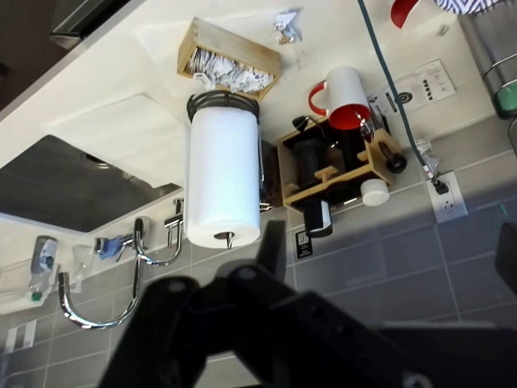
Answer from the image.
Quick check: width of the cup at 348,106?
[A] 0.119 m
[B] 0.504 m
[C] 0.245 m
A
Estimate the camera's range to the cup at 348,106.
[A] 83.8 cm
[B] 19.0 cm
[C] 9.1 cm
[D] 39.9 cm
A
